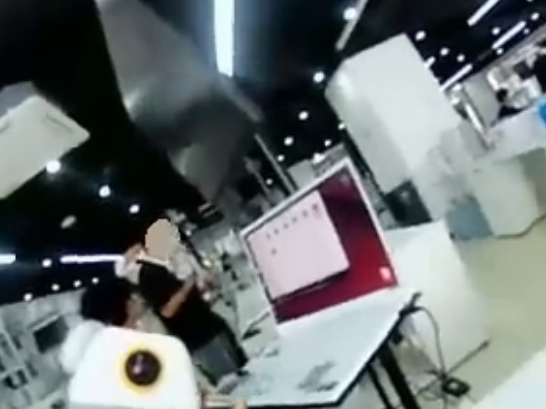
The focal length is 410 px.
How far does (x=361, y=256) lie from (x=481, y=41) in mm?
6029

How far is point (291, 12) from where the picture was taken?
3.73 meters

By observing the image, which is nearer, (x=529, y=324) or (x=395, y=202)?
(x=529, y=324)

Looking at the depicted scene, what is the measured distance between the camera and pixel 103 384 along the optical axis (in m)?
0.18

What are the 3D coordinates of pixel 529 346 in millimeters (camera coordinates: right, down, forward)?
(1455, 713, 1828)

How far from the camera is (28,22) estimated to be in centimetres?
198.4

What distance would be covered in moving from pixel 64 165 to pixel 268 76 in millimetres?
2598

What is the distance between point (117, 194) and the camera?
17.070 ft

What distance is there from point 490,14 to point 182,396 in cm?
681.4

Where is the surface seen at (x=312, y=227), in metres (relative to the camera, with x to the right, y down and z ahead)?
(0.077, 0.044, 0.785)

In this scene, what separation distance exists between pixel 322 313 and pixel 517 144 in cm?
337.6

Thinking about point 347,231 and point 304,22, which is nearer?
point 347,231

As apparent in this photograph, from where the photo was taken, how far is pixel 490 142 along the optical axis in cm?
376.5

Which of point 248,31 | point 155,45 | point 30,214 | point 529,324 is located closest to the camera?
point 155,45

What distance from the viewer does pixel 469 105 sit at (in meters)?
4.96

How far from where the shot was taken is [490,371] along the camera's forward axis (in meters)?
1.84

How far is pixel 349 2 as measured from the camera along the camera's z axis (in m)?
4.02
